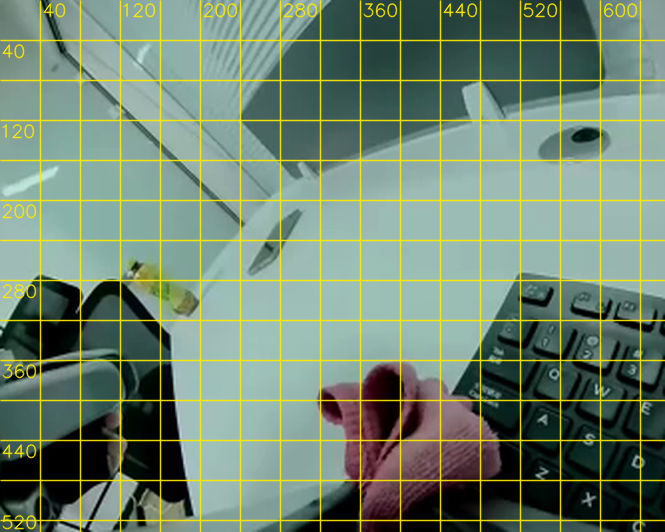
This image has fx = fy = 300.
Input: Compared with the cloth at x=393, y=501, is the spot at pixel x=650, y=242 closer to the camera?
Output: No
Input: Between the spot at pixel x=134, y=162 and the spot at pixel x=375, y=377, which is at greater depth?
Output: The spot at pixel x=134, y=162
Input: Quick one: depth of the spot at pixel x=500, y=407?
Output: 10.3 cm
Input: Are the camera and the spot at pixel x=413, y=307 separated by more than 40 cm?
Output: No
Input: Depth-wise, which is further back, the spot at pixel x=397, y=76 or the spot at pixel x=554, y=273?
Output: The spot at pixel x=397, y=76
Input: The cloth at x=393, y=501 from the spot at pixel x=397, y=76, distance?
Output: 50.2 cm
